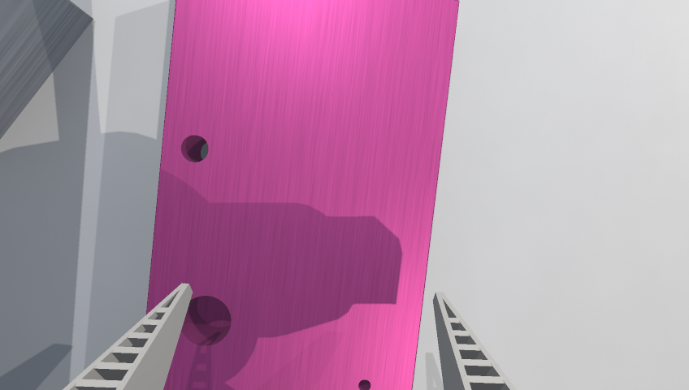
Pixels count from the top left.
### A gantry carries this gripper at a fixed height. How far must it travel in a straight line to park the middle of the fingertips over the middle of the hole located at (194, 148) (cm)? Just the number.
7.1

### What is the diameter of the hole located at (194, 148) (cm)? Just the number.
1.1

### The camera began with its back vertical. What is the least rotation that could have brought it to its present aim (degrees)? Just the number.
87

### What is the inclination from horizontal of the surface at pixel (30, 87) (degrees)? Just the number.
90

